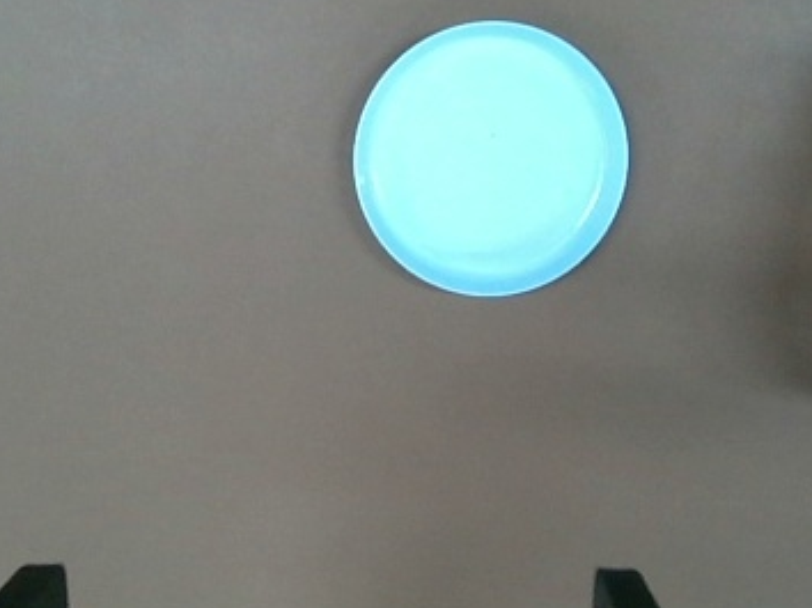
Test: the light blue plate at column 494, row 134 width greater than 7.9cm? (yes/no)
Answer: Yes
